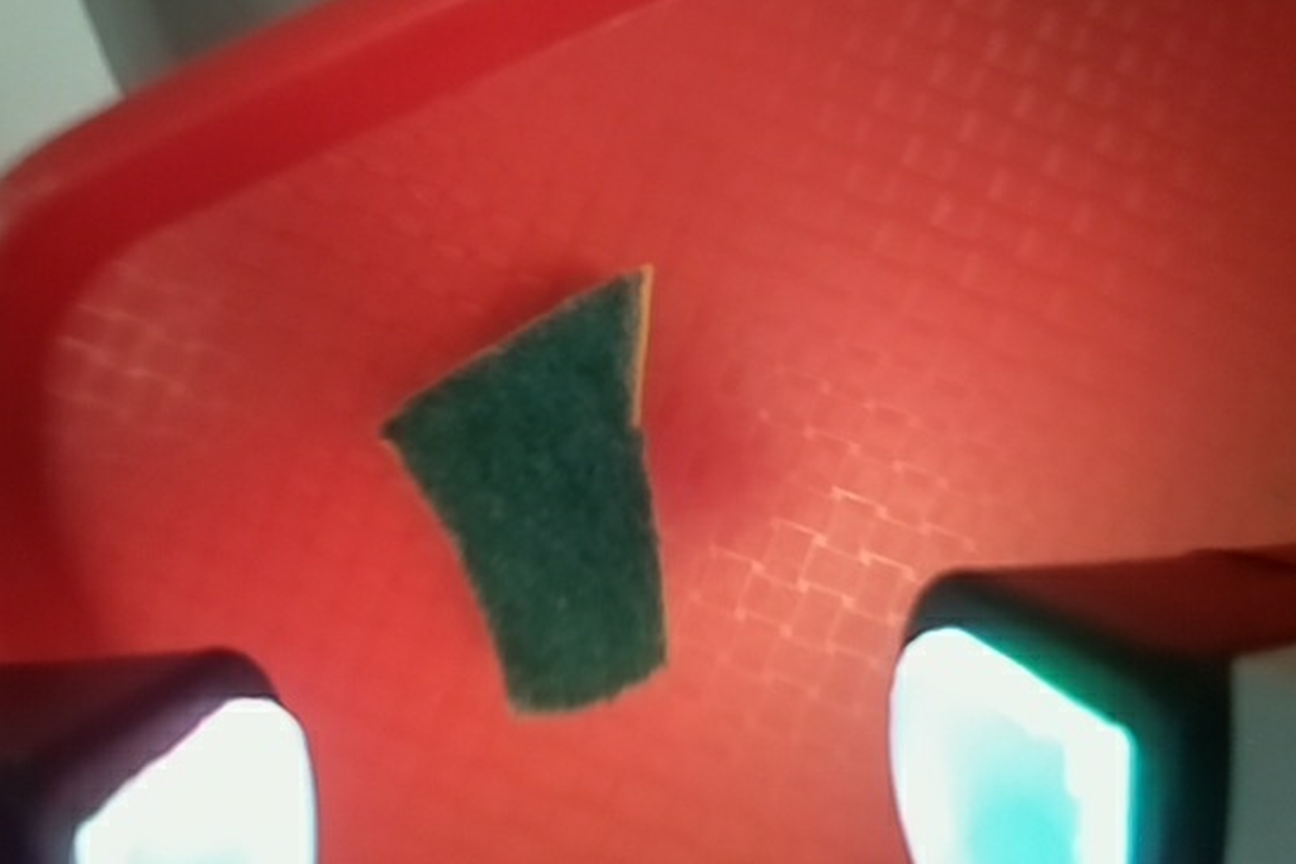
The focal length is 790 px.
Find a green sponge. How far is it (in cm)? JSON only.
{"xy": [523, 447], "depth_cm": 10.8}
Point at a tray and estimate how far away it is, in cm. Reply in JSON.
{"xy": [981, 110], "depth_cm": 13.7}
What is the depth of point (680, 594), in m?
0.135
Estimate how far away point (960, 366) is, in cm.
13.6
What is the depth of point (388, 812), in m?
0.134
